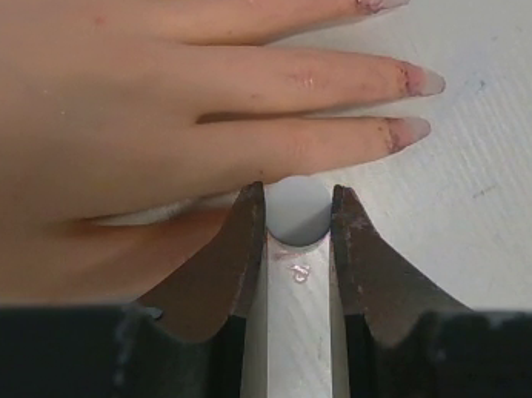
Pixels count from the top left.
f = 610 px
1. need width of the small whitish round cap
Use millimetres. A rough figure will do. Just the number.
13
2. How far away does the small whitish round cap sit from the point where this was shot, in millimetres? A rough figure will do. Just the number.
128
